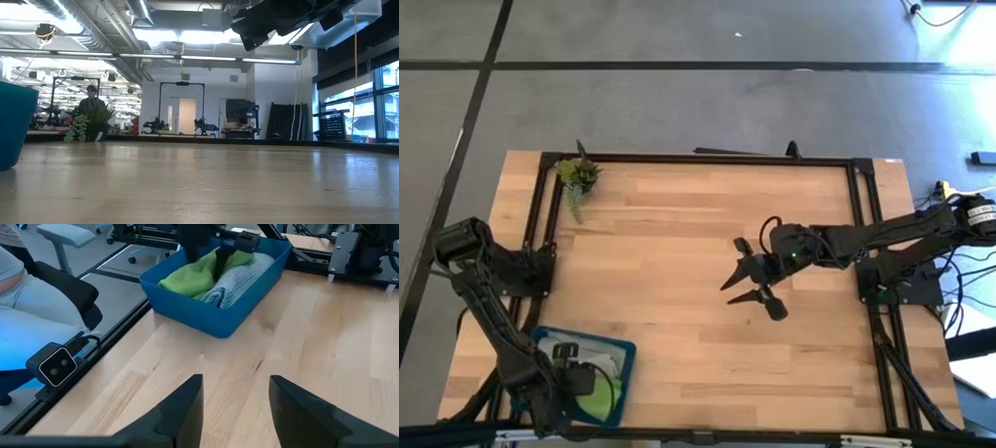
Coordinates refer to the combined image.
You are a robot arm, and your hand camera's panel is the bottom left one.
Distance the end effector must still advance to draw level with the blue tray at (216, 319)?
10.6 in.
